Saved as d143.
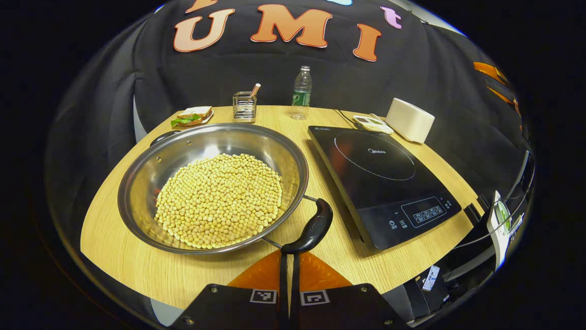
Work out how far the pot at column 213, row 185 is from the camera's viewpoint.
25 centimeters from the camera.
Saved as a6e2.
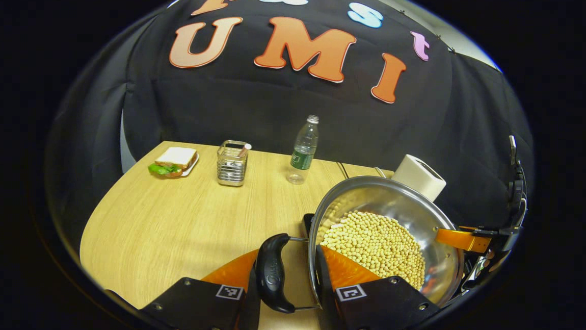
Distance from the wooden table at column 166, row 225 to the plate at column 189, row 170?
Somewhere around 22 centimeters.
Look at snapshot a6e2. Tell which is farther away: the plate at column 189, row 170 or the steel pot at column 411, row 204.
The plate is farther.
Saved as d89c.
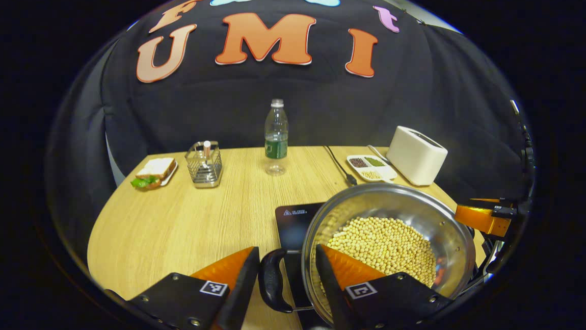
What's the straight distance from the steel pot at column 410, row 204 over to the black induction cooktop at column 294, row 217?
20 centimeters or so.
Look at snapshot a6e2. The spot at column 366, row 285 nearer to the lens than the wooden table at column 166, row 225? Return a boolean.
true
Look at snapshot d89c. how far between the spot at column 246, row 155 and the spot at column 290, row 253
45 centimeters
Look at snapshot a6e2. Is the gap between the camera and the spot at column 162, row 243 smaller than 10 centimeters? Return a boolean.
false
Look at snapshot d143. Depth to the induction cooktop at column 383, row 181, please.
About 25 centimeters from the camera.
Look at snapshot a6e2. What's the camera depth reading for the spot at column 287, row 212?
It's 39 centimeters away.
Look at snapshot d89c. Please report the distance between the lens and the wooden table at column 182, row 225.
About 27 centimeters.
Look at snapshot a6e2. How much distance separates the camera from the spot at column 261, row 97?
I'd estimate 61 centimeters.
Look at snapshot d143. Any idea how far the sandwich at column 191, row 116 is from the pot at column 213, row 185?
Approximately 38 centimeters.
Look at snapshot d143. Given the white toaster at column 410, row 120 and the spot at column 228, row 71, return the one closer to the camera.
The white toaster at column 410, row 120, I think.
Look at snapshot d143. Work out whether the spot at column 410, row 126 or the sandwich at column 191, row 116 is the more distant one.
Probably the spot at column 410, row 126.
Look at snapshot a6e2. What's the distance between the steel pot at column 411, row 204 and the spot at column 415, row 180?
Somewhere around 36 centimeters.
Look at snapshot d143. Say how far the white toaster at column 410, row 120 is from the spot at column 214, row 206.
Best guess: 73 centimeters.
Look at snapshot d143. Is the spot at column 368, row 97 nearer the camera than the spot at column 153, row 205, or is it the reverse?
The nearer one is the spot at column 153, row 205.
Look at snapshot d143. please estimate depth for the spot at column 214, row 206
About 21 centimeters from the camera.
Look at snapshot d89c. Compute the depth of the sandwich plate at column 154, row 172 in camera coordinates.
The depth is 35 centimeters.
